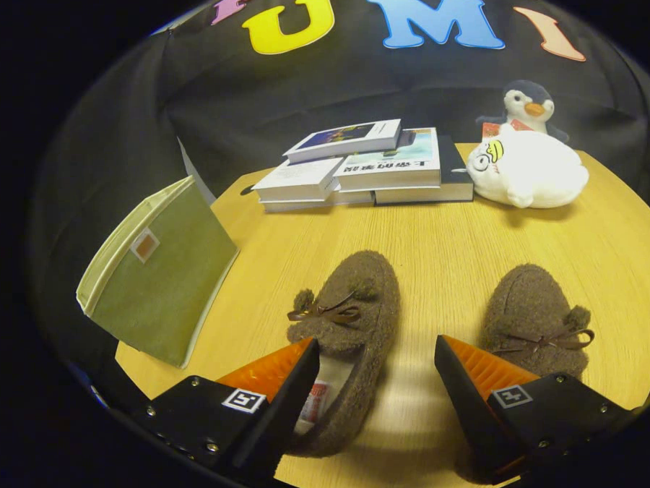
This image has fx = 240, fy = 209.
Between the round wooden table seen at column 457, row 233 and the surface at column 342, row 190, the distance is 0.19 m.
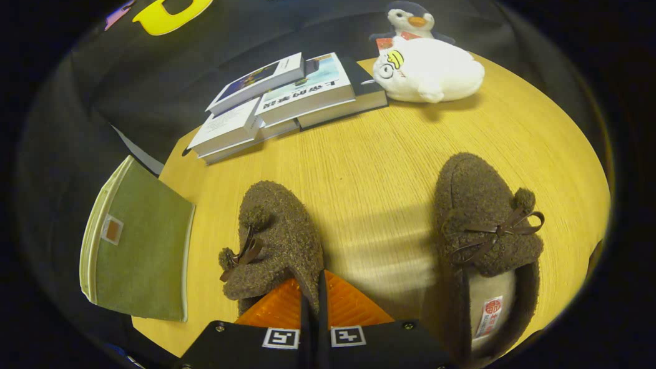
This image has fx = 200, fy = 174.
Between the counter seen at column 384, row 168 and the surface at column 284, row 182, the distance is 0.14 m.
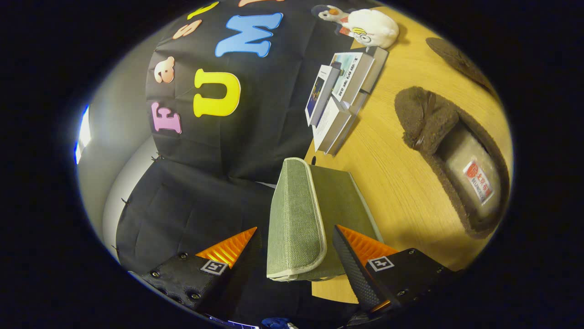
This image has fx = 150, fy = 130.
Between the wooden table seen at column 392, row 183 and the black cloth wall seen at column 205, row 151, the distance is 1.12 m.
